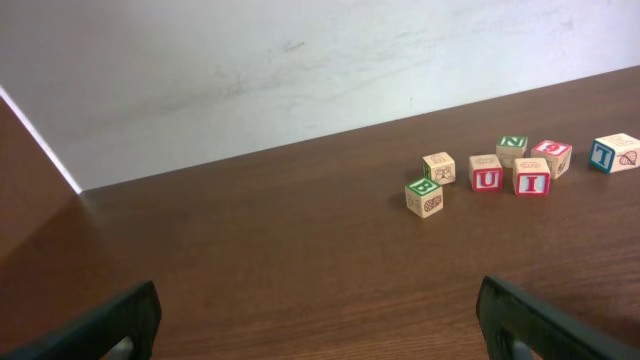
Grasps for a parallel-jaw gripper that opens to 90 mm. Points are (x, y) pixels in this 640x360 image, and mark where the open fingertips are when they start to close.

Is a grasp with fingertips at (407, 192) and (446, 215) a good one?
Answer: Yes

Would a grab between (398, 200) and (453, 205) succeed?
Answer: Yes

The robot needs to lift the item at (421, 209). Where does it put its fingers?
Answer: [[399, 217], [447, 189]]

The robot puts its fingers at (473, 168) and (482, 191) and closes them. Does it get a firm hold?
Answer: Yes

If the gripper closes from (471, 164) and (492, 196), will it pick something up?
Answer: Yes

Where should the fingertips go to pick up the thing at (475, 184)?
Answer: [[465, 166], [482, 196]]

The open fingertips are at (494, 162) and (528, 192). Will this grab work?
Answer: No

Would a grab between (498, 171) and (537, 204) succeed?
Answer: No

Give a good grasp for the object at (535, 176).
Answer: [[507, 168], [553, 201]]

